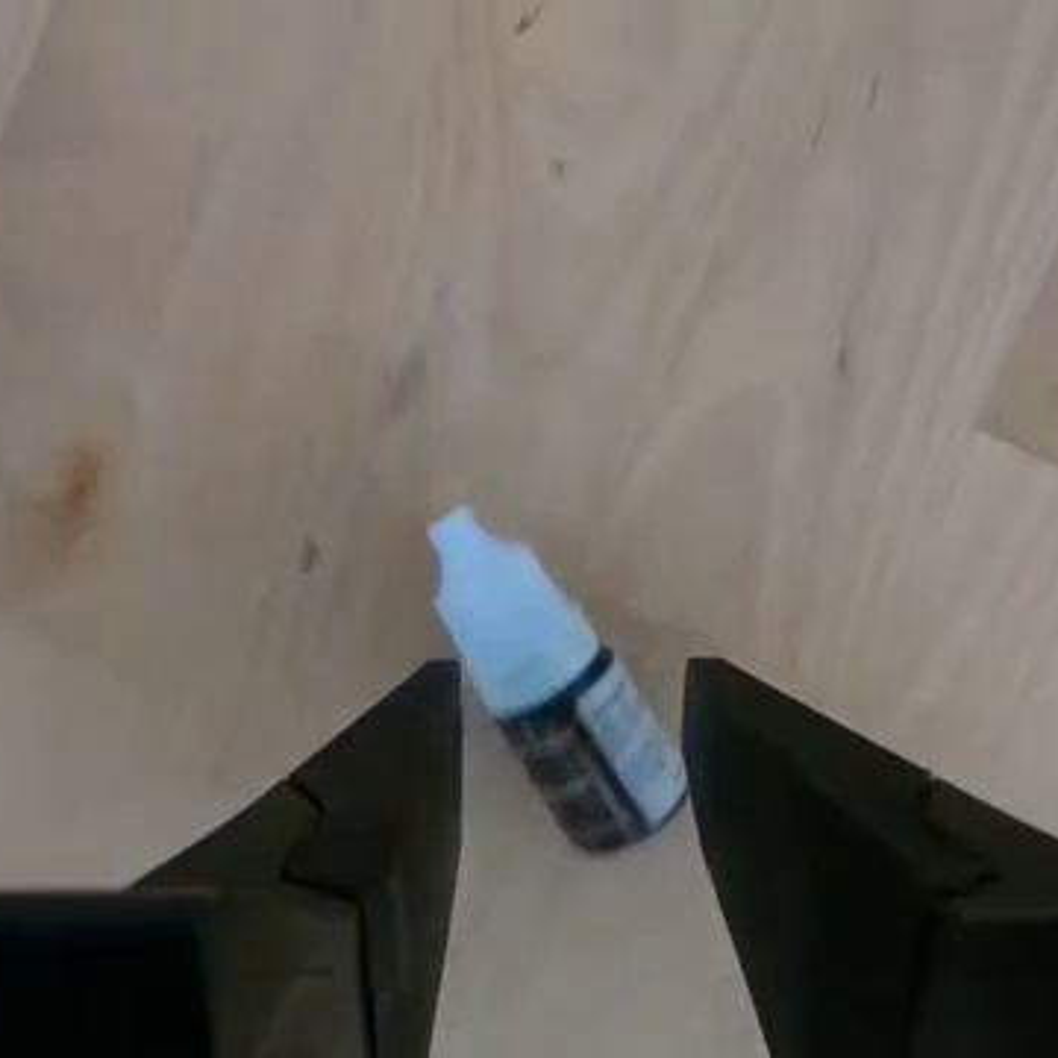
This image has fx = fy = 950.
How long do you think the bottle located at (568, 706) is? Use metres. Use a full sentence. Lengthwise, the bottle located at (568, 706) comes in at around 0.051m.
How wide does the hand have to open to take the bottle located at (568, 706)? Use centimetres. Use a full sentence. The true width of the bottle located at (568, 706) is 1.7cm.
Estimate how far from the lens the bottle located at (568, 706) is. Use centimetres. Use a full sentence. Along the camera's viewing axis, the bottle located at (568, 706) is 12.1cm out.
